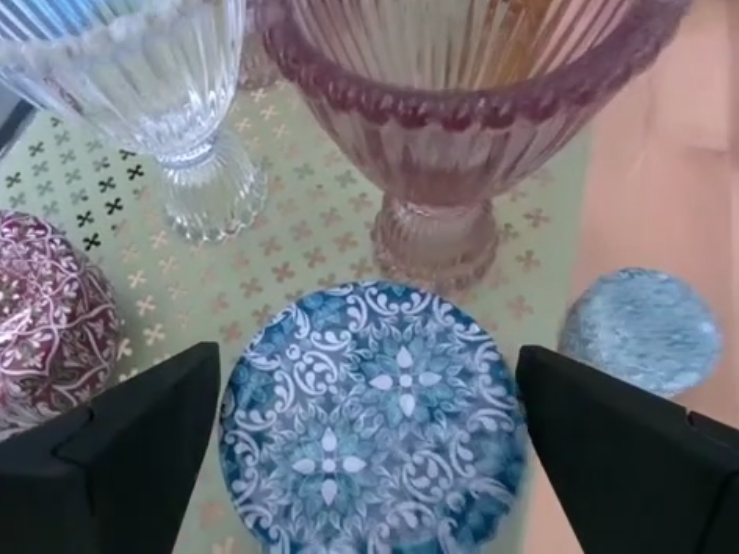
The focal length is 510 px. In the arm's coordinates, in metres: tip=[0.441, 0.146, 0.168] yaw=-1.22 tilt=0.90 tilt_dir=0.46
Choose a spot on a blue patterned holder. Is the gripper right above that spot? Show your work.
Blue patterned holder: pixel (374, 429)
Going straight down, the gripper lands at: (366, 365)
Error right in the picture ~ 0.001 m
Error up in the picture ~ -0.015 m
Picture right, in the arm's axes = (cos(yaw), sin(yaw)) = (cos(-1.22), sin(-1.22)) = (0.344, -0.939)
Picture up, in the arm's axes = (-sin(yaw), cos(yaw)) = (0.939, 0.344)
Move = error right * picture right + error up * picture up = 0.001 * (0.344, -0.939) + (-0.015) * (0.939, 0.344) = (-0.014, -0.006) m
Target = tip + move = (0.441, 0.146) + (-0.014, -0.006) = (0.427, 0.140) m
Length of the move = sqrt((-0.014)**2 + (-0.006)**2) = 0.015 m
Lined up (within 0.02 m)? 0.015 < 0.02, so yes
